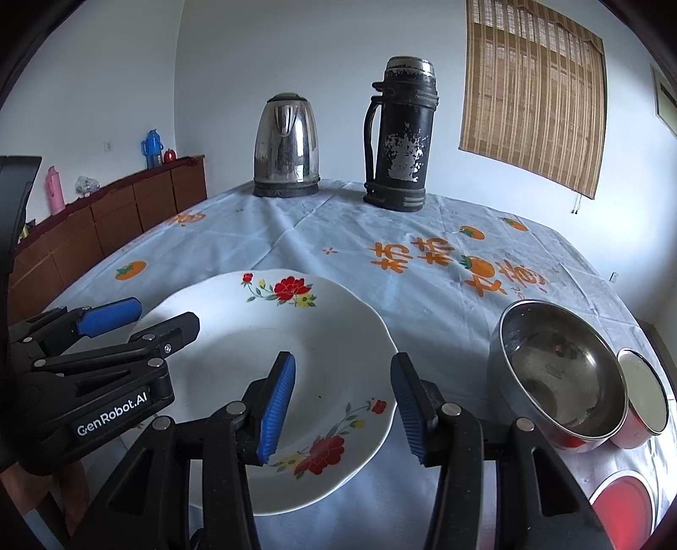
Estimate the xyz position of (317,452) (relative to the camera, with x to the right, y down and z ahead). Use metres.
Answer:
(-0.011, 0.078, 0.108)

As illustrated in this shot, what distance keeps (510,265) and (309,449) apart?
0.39m

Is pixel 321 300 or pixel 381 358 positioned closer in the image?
pixel 381 358

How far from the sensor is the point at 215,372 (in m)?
0.16

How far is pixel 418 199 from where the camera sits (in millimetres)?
493

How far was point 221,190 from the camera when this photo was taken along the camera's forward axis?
210.9 cm

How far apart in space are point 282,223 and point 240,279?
9.15 inches

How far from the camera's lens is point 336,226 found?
16.14 inches

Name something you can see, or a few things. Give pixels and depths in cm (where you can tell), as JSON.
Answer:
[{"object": "steel kettle", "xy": [288, 148], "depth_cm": 49.9}, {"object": "worn black thermos", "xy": [400, 136], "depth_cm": 41.8}, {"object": "smaller red-sided steel bowl", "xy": [643, 398]}]

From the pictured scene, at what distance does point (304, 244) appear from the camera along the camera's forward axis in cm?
34.7

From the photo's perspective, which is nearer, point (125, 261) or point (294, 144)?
point (125, 261)

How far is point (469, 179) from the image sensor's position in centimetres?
149.1

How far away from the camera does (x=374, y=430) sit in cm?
10.9

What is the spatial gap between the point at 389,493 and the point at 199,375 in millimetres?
141

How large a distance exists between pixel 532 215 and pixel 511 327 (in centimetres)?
187.1

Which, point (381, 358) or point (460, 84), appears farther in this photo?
point (460, 84)

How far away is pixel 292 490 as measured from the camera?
0.08m

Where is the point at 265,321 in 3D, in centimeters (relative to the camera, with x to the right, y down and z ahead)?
(-5.9, 2.3, 19.4)
